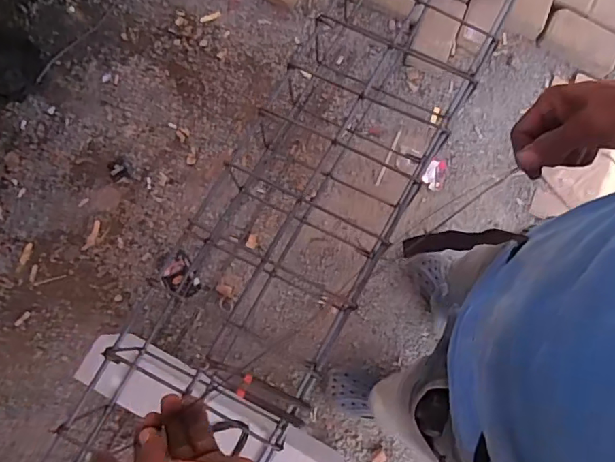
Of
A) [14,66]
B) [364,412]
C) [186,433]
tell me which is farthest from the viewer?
[14,66]

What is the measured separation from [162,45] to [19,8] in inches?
15.78

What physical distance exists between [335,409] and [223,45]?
39.25 inches

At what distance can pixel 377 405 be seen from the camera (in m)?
0.790

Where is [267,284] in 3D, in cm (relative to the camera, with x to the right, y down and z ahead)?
(-10.1, 13.4, 126.0)

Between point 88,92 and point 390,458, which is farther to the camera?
point 88,92

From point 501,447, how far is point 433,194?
1.009 m

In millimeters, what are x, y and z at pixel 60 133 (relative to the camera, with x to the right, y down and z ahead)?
(-649, -255, 1341)

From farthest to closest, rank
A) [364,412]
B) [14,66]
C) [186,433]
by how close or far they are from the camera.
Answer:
[14,66]
[364,412]
[186,433]

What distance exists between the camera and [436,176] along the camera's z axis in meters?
1.331

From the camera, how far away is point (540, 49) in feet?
4.485

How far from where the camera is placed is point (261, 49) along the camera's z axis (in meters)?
1.366

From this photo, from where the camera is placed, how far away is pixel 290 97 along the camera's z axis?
1348 millimetres

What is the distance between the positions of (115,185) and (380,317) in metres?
0.768

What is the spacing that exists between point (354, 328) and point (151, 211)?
0.604 meters

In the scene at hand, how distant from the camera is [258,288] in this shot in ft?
4.015

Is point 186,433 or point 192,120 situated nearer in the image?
point 186,433

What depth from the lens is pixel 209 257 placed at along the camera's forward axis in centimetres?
129.1

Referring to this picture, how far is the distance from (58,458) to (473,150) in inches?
50.91

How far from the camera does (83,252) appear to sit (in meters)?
1.304

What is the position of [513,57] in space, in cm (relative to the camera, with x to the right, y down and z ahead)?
(57.1, -48.0, 137.0)

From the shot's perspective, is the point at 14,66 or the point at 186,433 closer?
the point at 186,433

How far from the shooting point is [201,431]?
0.414 metres
